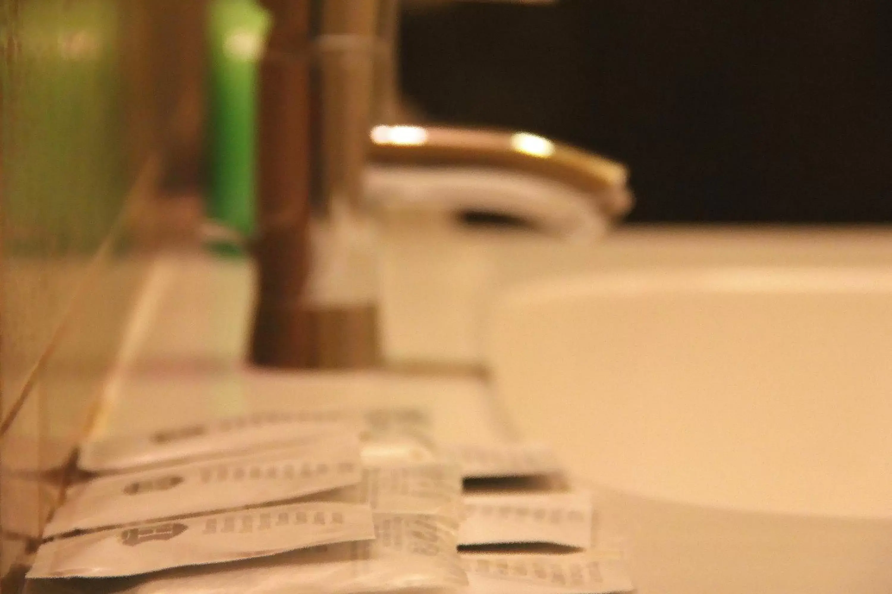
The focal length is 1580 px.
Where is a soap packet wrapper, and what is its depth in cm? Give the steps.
Position in the image: (202, 540)
Edge pixels: (30, 569), (370, 518)
Apparent size = √((370 − 30)² + (569 − 518)²) = 344 px
Physical size ≈ 8.5 cm
Distance = focal length × physical size ÷ apparent size = 1580 × 8.5 ÷ 344 = 39.0 cm
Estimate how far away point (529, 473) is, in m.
0.461
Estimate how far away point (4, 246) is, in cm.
38.1
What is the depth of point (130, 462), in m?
0.447
